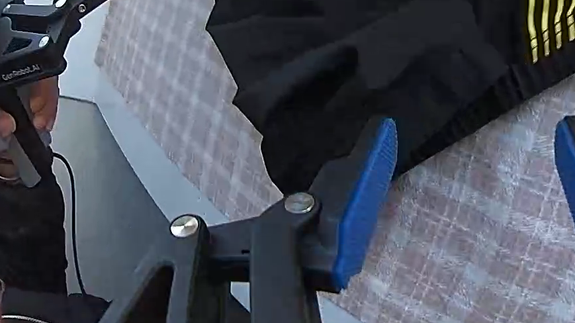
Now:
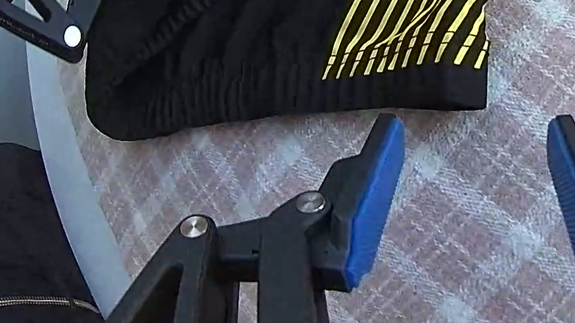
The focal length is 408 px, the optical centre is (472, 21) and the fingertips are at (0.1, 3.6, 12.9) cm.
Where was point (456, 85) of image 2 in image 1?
out of view
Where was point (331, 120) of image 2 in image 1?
[549, 94]
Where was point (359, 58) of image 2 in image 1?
[559, 29]
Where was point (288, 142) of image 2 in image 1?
[516, 132]
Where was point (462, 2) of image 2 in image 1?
out of view
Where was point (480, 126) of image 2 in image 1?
out of view
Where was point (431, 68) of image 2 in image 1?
out of view
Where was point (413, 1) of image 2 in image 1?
out of view
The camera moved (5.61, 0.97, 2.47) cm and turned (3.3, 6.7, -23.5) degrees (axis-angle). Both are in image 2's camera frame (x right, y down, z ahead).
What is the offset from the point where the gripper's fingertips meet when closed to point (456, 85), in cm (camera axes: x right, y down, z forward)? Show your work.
Match in image 1: out of view, so can't triangulate
Depth ≈ 14.8 cm
Right of the camera = (x − centre x) × depth / focal length = (456 − 472) × 14.8 / 408 = -0.6 cm
Down from the camera = (y − centre y) × depth / focal length = (85 − 21) × 14.8 / 408 = 2.3 cm
From the fingertips = (right, down, depth) − fingertips = (-0.6, 2.3, 14.8) − (0.1, 3.6, 12.9) = (-0.7, -1.3, 1.9) cm
Between the fingers? no
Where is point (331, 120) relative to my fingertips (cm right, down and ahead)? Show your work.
Match in image 1: (549, 94)
Lens distortion: too large to triangulate
Depth ≈ 16.4 cm
Right of the camera ≈ -6.1 cm
Down from the camera ≈ 4.2 cm
From the fingertips = (right, down, depth) − fingertips = (-6.1, 4.2, 16.4) − (0.1, 3.6, 12.9) = (-6.2, 0.6, 3.5) cm
Between the fingers? no
